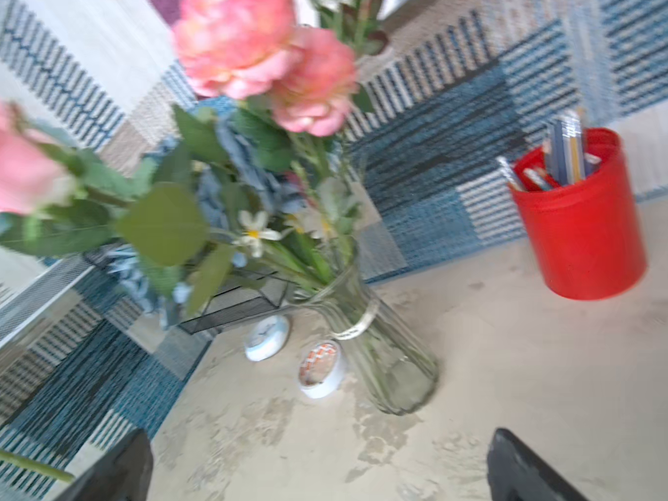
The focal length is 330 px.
At which pixel can you see the vase, and how far away, in inches?
(380, 360), 15.2 inches
